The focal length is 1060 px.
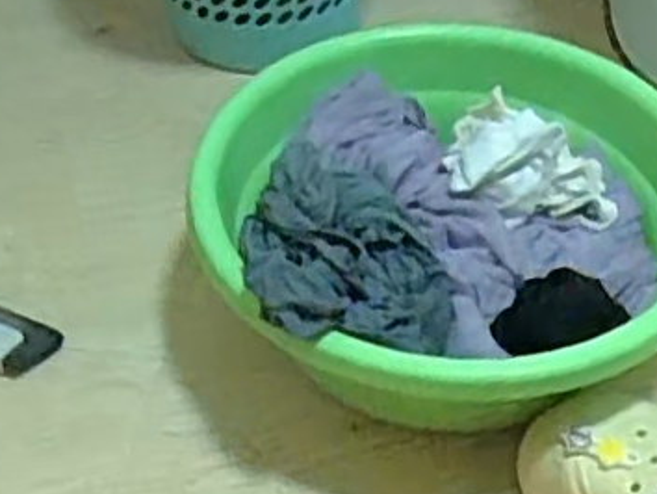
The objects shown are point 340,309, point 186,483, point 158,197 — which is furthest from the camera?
point 158,197

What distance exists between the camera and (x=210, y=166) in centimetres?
69.2

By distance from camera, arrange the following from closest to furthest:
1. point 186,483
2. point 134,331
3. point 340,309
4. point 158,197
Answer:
point 340,309 → point 186,483 → point 134,331 → point 158,197

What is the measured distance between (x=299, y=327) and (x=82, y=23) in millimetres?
517

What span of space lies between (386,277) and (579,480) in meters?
0.170

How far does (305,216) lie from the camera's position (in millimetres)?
673

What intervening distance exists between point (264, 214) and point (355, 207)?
60 mm

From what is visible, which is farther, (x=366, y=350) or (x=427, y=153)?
(x=427, y=153)

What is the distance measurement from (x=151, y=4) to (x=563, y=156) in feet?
1.537

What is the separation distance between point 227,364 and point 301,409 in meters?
0.063

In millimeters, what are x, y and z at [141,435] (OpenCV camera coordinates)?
(-126, 127, 736)

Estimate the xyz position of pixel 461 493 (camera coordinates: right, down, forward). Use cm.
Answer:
(8.8, 16.2, 70.8)

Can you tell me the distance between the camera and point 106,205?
897 millimetres

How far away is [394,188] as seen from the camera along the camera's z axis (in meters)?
0.720

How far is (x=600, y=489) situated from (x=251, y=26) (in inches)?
20.98

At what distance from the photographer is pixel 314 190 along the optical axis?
0.688m

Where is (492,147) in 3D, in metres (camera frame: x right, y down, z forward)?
(0.111, -0.067, 0.711)

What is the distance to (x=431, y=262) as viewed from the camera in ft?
2.257

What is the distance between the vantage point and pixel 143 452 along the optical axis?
726mm

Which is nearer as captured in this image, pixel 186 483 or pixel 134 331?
pixel 186 483

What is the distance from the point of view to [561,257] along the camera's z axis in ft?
2.342

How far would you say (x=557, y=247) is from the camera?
2.347 feet

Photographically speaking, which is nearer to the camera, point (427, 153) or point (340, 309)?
point (340, 309)
